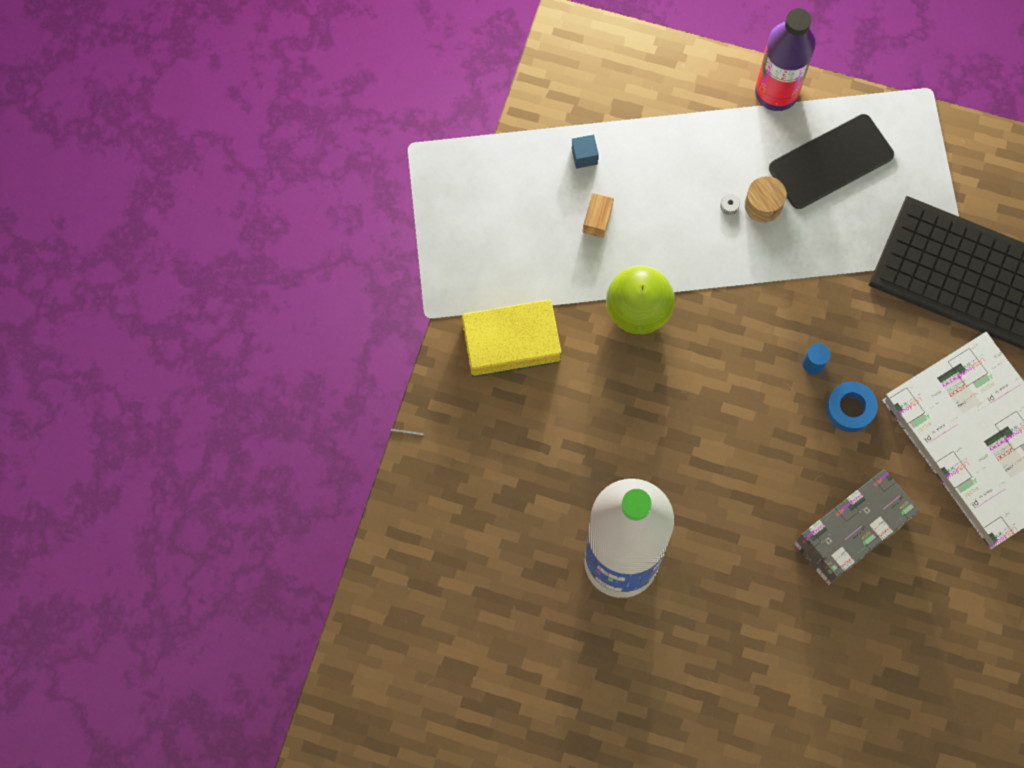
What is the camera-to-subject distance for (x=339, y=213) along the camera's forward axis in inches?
115.46

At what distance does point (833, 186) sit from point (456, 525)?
2.119 feet

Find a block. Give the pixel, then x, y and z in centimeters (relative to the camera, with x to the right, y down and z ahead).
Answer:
[598, 215], at (10.9, -21.2, 202.0)

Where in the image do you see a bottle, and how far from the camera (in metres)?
(785,62), 1.966 metres

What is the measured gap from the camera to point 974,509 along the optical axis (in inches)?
74.99

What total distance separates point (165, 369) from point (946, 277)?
143.7 cm

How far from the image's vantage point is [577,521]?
193.4 centimetres

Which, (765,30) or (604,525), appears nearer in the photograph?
(604,525)

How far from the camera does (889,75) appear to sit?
2999 millimetres

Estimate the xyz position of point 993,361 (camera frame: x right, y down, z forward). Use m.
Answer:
(0.587, -0.027, 1.958)

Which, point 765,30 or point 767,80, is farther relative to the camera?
point 765,30

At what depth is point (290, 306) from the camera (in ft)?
9.452

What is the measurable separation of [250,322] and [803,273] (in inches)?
46.94

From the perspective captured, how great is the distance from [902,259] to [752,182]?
0.210 m

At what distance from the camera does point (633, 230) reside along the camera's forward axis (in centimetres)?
204.2

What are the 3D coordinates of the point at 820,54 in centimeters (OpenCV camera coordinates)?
(57.8, -61.8, 301.3)

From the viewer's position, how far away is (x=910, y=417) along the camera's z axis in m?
1.939

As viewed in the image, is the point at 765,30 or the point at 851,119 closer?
the point at 851,119

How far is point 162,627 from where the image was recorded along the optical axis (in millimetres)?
2715
